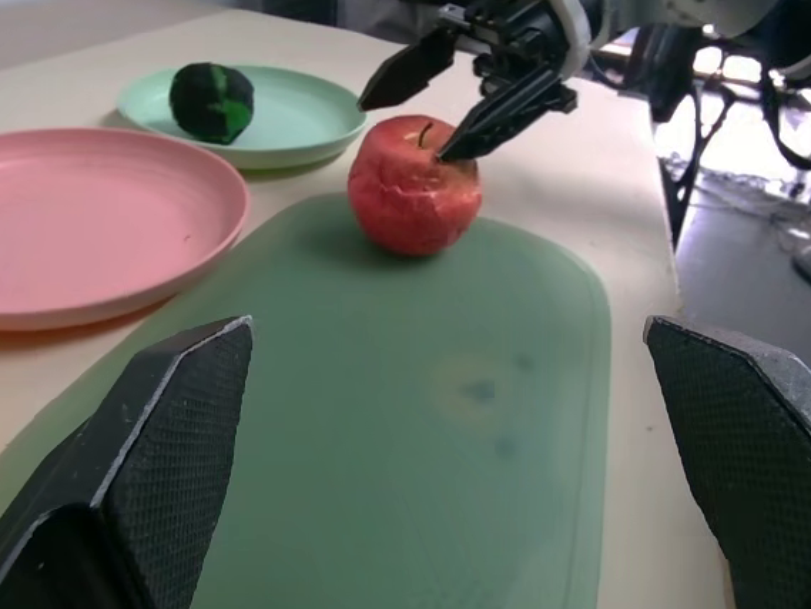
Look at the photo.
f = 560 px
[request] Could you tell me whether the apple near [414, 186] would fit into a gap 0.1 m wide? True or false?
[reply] true
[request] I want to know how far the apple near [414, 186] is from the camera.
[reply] About 29.0 cm from the camera.
